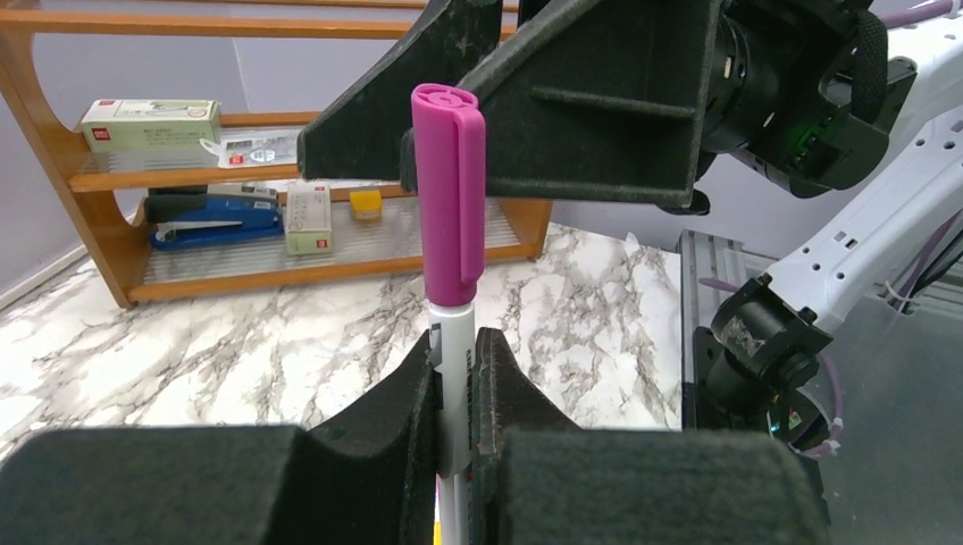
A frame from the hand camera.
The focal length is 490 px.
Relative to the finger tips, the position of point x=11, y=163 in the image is higher.
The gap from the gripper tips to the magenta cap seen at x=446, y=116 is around 8.1 cm.
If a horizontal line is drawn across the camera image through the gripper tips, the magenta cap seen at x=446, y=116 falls above it.
